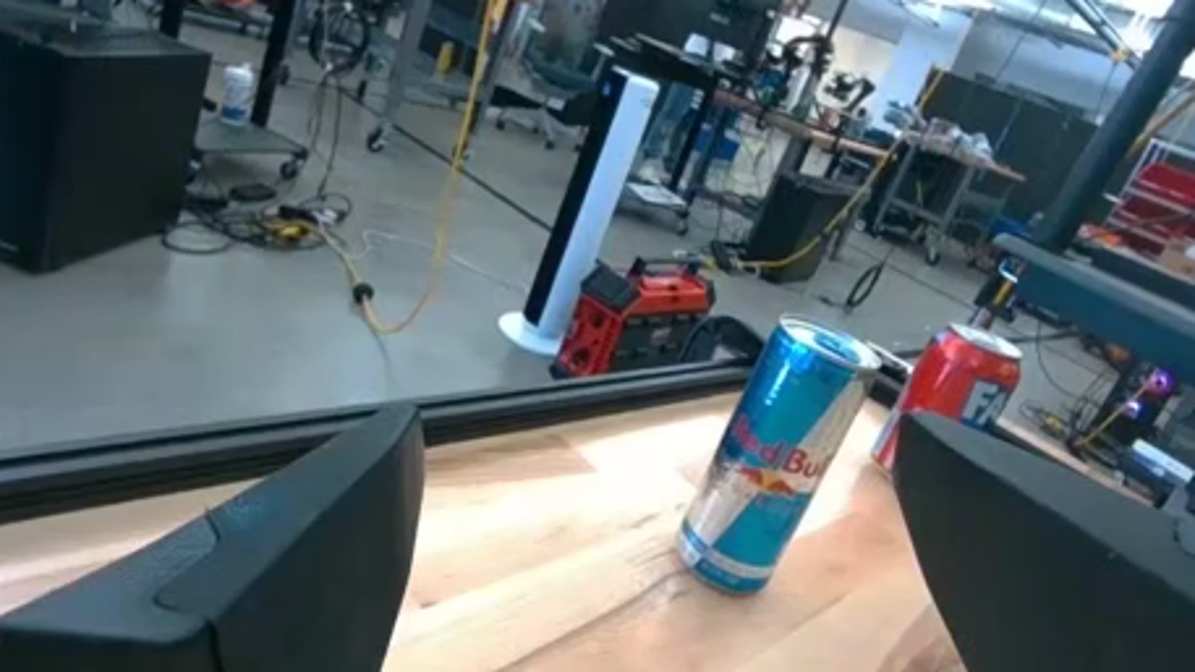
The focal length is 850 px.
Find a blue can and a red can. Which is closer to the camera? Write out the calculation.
Blue can: pixel (772, 456), depth ≈ 39.2 cm
Red can: pixel (950, 385), depth ≈ 57.9 cm
Depths: 39.2 < 57.9
Answer: blue can
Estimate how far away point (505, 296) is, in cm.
294.0
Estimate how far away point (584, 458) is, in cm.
48.9
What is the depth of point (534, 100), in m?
4.946
